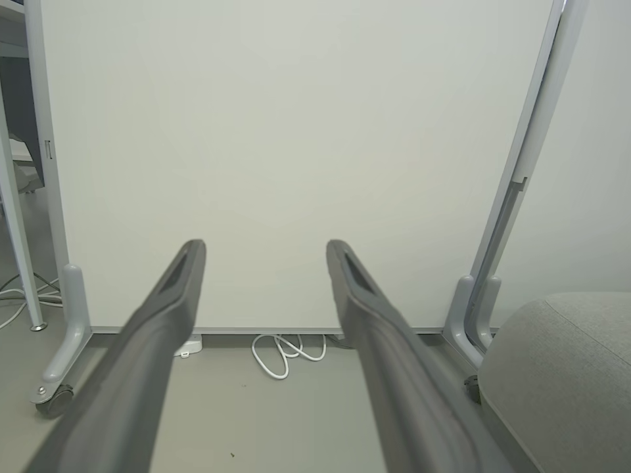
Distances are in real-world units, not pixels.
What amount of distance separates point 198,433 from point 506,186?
2.833ft

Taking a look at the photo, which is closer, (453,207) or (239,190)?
(239,190)

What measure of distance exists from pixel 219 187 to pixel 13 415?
62.0cm

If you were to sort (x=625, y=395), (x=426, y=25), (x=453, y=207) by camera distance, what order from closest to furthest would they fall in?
1. (x=625, y=395)
2. (x=426, y=25)
3. (x=453, y=207)

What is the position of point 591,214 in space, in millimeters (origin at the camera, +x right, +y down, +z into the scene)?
(700, -57, 878)

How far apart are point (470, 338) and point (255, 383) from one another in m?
0.604

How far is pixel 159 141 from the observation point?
59.5 centimetres

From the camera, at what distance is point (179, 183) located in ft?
2.081

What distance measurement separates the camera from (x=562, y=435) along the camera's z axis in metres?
0.501

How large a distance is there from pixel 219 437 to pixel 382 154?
66.3 cm

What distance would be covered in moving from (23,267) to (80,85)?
0.507 metres

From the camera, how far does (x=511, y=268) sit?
0.900m

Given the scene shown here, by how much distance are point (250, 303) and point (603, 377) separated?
631mm

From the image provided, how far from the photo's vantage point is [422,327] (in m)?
0.920

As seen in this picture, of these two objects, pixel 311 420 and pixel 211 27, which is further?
pixel 311 420

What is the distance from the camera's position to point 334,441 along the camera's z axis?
0.651 meters

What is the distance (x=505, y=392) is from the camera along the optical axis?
2.027 ft

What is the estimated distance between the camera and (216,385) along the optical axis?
0.722 metres

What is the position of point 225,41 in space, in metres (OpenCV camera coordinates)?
(-0.162, -0.357, 0.556)

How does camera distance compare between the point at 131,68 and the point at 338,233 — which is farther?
the point at 338,233

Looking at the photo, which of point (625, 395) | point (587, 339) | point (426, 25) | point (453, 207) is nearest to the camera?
point (625, 395)

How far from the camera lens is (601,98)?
0.753m

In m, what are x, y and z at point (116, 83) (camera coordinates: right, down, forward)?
(-0.366, -0.284, 0.541)
